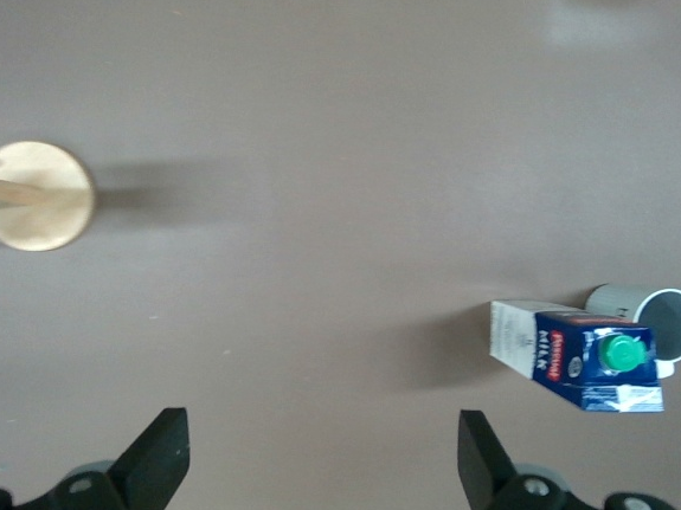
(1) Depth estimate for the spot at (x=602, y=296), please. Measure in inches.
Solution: around 22.2in
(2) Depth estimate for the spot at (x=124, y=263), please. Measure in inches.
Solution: around 21.6in
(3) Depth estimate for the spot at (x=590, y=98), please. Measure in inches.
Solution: around 22.7in
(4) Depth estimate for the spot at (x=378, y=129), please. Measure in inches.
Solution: around 22.1in
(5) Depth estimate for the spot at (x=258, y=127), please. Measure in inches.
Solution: around 21.8in
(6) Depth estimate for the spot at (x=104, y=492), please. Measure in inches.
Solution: around 4.0in
